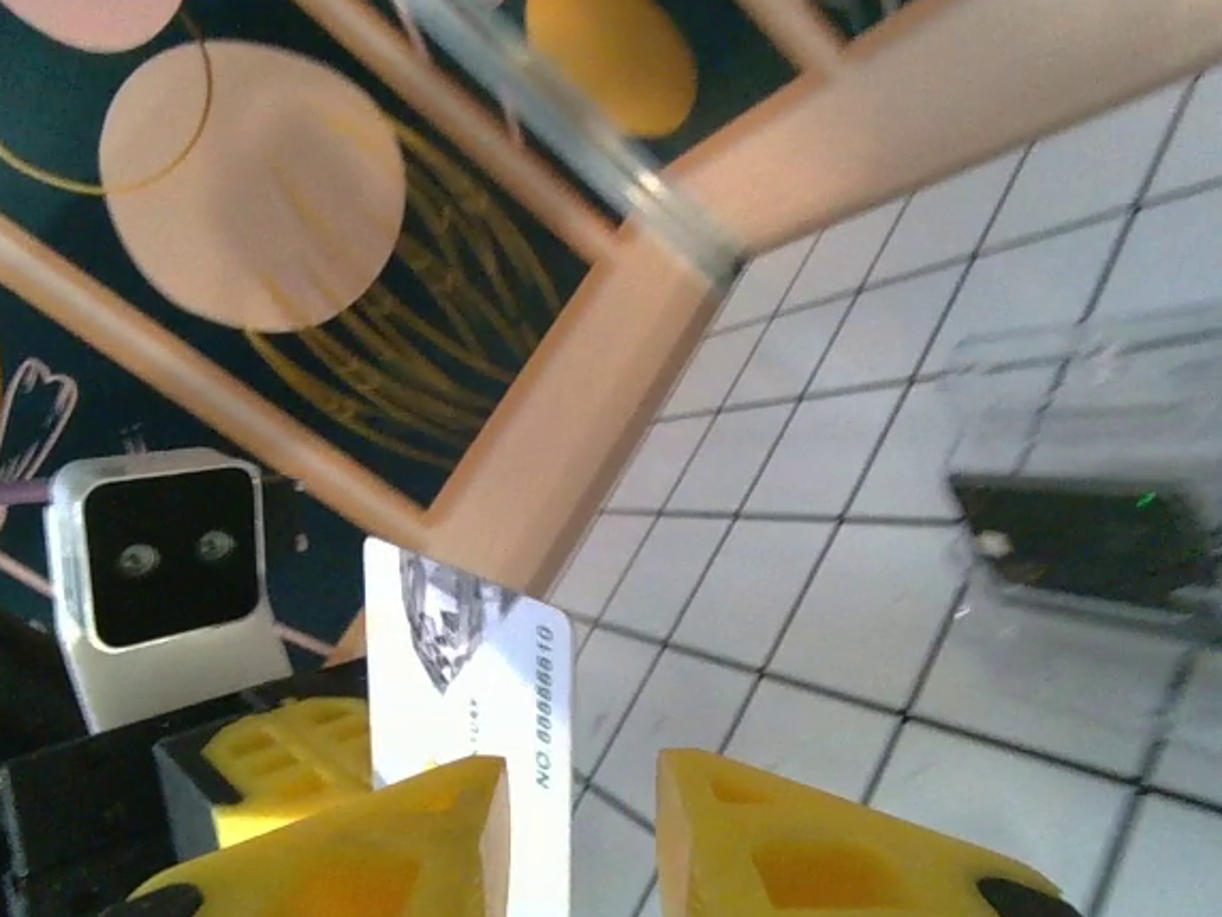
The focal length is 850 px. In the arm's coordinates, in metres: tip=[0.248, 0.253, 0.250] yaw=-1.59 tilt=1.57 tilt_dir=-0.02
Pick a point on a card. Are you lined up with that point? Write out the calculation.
Card: at (468, 657)
Where the gripper would land if lowered vertically: below the image
Gap right in the image ≈ -0.019 m
Gap up in the image ≈ 0.037 m
Image right, in the arm's axes = (cos(yaw), sin(yaw)) = (cos(-1.59), sin(-1.59)) = (-0.019, -1.000)
Image up, in the arm's axes = (-sin(yaw), cos(yaw)) = (1.000, -0.019)
Move = gap right × image right + gap up × image up = -0.019 × (-0.019, -1.000) + 0.037 × (1.000, -0.019) = (0.037, 0.018) m
Goal = tip + move = (0.248, 0.253) + (0.037, 0.018) = (0.285, 0.271) m
Length of the move = √(0.037² + 0.018²) = 0.041 m
Lined up (within 0.02 m)? 0.041 ≥ 0.02, so no
